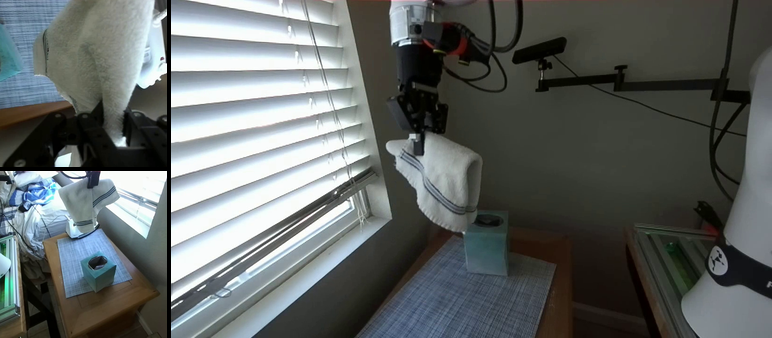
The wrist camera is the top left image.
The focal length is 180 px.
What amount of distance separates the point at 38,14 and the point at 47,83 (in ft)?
0.623

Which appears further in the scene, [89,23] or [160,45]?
[160,45]

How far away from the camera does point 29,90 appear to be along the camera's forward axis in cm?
51.5

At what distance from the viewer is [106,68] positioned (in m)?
0.129

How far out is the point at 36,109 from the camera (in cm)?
53.2

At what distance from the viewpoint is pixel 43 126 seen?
111 mm

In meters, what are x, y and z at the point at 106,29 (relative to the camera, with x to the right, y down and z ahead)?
(0.017, -0.038, 0.129)

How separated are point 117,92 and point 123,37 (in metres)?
0.039

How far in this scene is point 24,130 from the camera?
574mm

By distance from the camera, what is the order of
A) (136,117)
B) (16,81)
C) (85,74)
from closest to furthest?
(136,117) < (85,74) < (16,81)

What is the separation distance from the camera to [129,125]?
0.407 feet

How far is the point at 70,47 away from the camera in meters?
0.149

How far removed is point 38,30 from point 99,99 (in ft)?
1.291

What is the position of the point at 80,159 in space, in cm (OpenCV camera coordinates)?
(-0.2, 5.0, 11.8)

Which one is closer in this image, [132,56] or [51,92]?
[132,56]

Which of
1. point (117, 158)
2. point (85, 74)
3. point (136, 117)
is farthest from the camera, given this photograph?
point (85, 74)

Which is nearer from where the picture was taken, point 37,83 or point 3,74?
point 3,74

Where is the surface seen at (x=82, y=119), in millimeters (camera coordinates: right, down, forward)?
(0, 24, 121)

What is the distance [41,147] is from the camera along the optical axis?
0.305ft

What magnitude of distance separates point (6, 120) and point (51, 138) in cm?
47.0

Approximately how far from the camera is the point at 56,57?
0.508 ft

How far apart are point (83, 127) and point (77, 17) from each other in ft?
0.279

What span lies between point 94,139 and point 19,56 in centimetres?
40.0
